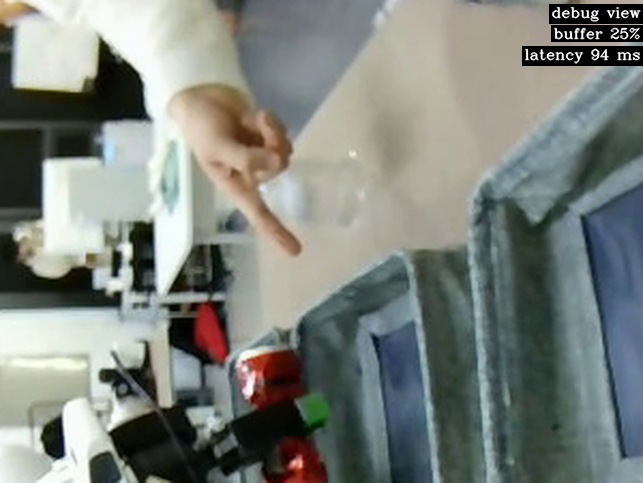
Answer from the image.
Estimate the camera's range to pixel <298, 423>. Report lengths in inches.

23.2

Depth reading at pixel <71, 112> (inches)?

239.6

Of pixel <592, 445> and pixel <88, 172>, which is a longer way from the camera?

pixel <88, 172>

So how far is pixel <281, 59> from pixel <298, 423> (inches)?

154.3

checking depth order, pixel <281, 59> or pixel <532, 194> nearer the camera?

pixel <532, 194>

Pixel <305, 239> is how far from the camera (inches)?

41.9

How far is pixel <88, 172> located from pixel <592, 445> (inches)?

217.4

